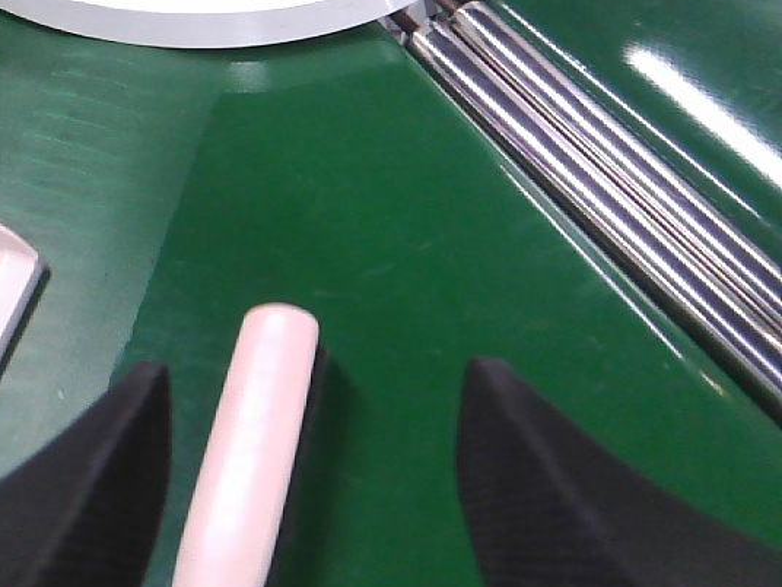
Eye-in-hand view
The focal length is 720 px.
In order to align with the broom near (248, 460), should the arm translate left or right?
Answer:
left
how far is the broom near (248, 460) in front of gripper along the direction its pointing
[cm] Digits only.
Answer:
15.0
